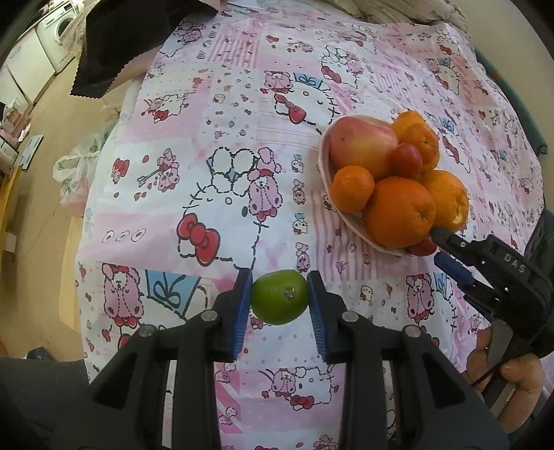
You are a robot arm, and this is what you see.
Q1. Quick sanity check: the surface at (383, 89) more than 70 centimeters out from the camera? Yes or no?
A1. No

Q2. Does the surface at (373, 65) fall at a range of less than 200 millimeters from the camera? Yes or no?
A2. No

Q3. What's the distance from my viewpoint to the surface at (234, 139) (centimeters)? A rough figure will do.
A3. Estimated at 23 centimeters.

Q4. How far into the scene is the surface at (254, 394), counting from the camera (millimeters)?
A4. Its depth is about 149 millimeters.

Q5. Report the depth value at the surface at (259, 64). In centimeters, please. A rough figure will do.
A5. Its depth is about 29 centimeters.

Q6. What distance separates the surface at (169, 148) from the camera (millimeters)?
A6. 212 millimeters, roughly.

